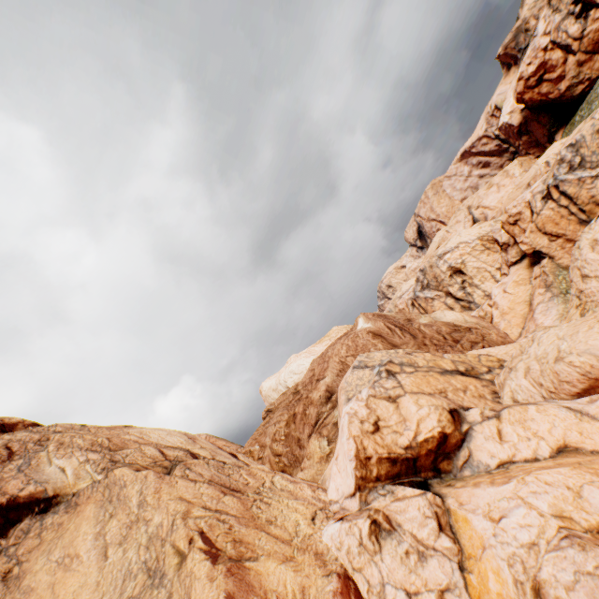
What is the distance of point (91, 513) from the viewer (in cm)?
1055

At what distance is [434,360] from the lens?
618 inches

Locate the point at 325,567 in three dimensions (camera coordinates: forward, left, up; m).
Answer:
(9.30, -0.80, -8.32)

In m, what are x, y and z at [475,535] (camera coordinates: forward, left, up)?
(8.23, -4.85, -6.49)

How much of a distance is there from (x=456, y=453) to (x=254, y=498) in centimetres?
806

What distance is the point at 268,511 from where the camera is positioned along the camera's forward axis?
1139cm

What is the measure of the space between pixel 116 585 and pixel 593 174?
34919 millimetres

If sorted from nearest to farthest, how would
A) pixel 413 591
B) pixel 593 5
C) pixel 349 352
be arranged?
pixel 413 591
pixel 349 352
pixel 593 5

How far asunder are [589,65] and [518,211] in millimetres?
40353

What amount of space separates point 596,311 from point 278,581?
46.8 ft

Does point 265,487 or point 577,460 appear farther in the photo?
point 265,487

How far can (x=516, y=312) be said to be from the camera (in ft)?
95.7

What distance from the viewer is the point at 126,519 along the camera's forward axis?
9.99 m

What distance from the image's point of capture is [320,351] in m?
35.3

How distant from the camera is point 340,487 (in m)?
13.1

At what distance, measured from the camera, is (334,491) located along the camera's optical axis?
13.3 m

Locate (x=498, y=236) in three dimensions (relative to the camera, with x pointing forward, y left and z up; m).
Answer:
(41.16, -27.33, 8.68)

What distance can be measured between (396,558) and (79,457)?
44.2ft

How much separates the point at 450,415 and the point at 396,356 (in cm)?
607

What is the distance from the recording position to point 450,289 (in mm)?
44906

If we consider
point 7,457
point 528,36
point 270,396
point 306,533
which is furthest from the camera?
point 528,36

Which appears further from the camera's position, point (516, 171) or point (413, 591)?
point (516, 171)

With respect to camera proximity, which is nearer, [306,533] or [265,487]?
[306,533]
